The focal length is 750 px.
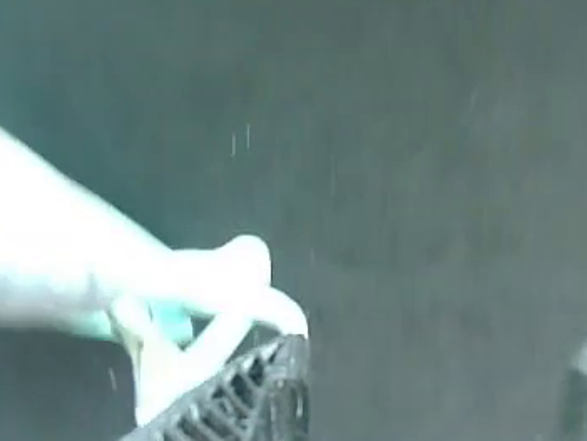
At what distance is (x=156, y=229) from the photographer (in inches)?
10.94

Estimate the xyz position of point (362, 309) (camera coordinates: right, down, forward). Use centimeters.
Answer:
(2.5, 3.3, 27.2)

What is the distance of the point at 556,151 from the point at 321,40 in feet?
0.330

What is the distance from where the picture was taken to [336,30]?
29.8 cm

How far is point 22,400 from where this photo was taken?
0.865 feet

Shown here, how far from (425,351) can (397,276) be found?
0.096 ft

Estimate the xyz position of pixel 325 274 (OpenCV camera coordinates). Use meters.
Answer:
(0.012, 0.020, 0.275)

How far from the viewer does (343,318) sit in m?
0.272

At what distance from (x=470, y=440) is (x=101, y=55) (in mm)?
197

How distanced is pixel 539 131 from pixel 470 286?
0.068 metres

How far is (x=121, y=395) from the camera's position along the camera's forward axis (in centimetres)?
26.5

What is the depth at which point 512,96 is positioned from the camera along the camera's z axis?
292 mm

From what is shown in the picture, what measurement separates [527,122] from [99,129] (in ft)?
0.532

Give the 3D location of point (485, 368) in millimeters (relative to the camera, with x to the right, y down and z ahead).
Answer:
(70, 54, 268)

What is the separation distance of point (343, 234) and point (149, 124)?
0.083m

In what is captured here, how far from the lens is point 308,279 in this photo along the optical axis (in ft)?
0.900

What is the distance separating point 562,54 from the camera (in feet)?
0.973

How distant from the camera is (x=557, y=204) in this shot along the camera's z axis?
282 millimetres
